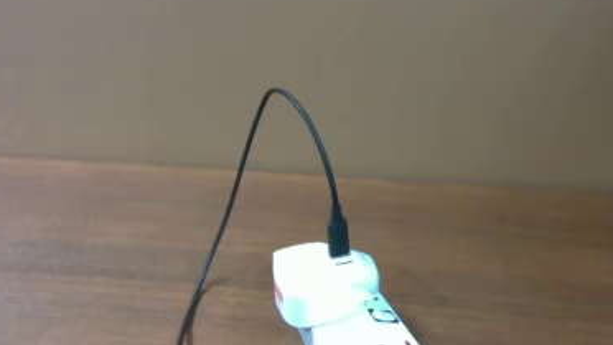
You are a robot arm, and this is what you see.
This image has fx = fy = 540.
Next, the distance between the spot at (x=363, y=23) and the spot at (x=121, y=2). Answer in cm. Straight-line distance, the spot at (x=363, y=23) to the spot at (x=121, y=2): 26.6 cm.
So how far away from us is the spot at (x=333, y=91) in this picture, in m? The spot at (x=333, y=91) sits 0.619 m from the camera.
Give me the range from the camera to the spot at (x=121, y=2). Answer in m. The spot at (x=121, y=2) appears at a camera distance of 0.618 m.
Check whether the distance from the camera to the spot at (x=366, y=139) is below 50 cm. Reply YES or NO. NO
